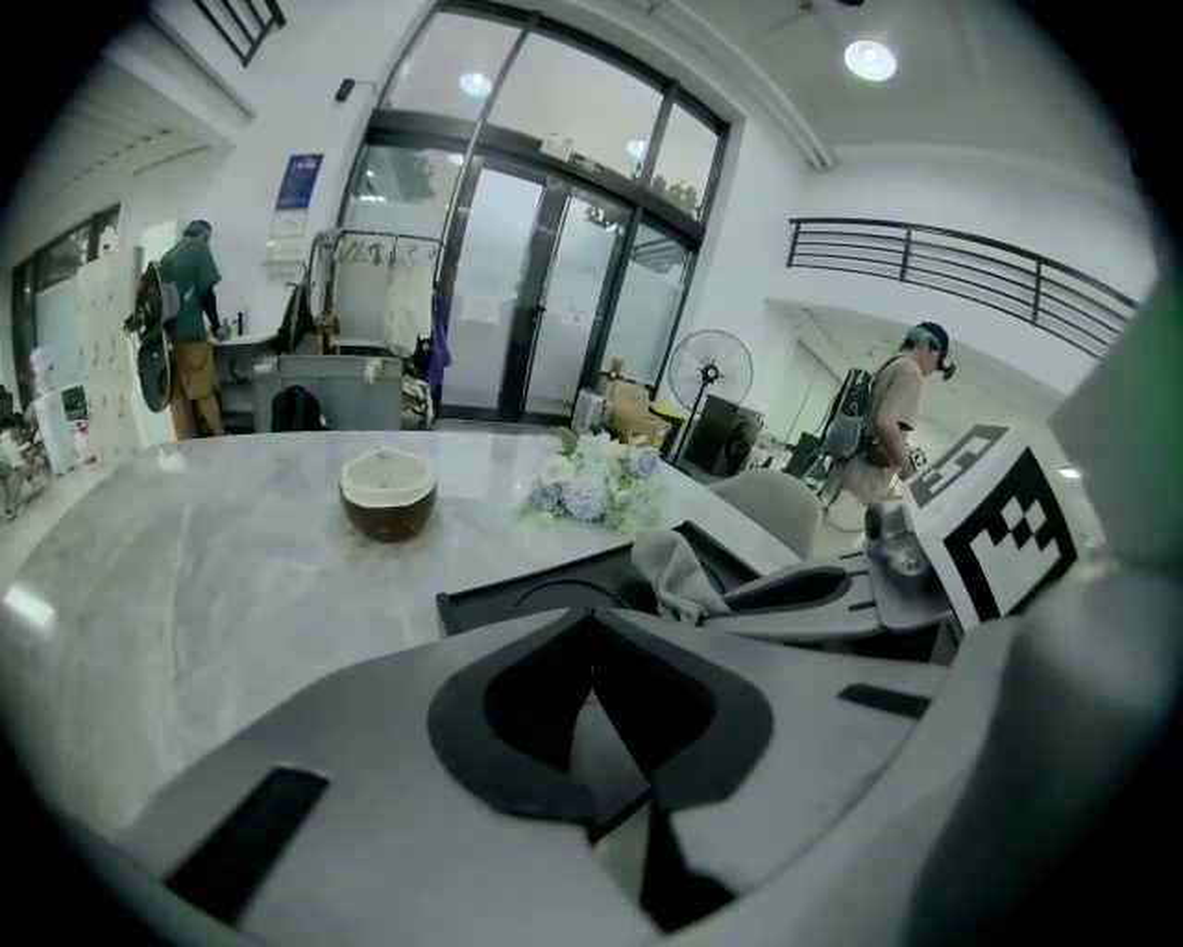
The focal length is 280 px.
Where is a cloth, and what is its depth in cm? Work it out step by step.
Pixel: (668, 566)
Endpoints: (652, 591), (699, 564)
Size in the image = sqrt((699 - 652)^2 + (591 - 564)^2) = 54 px
Physical size ≈ 3.3 cm
Distance from the camera = focal length * physical size / size in the image = 280 * 3.3 / 54 = 17.1 cm
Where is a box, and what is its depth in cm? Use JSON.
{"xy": [525, 598], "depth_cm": 16.7}
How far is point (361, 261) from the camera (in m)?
1.45
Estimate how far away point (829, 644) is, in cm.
9.1
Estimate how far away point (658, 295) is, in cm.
277.6
